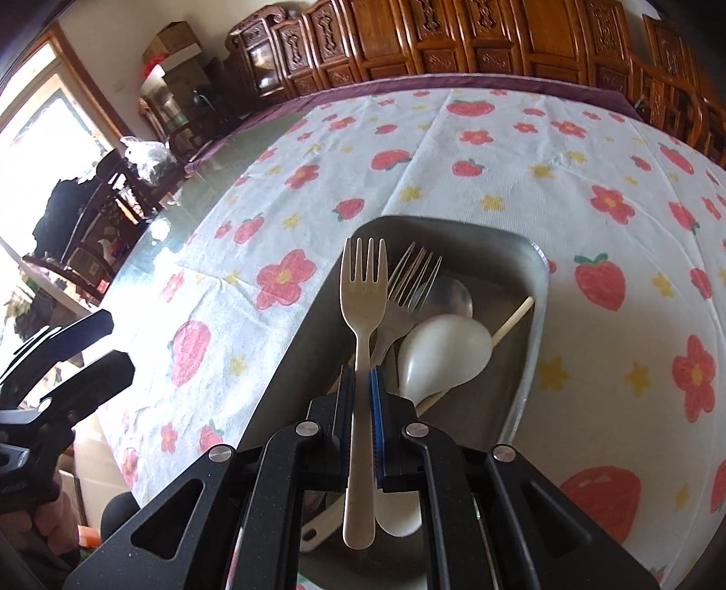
Measured from the camera, the beige fork at pixel (363, 327) is 14.0 cm away.
Between the beige fork at pixel (363, 327) and the surface at (162, 169), the distance is 183.1 cm.
Looking at the surface at (346, 131) and the chopstick at pixel (513, 320), the camera sits closer to the chopstick at pixel (513, 320).
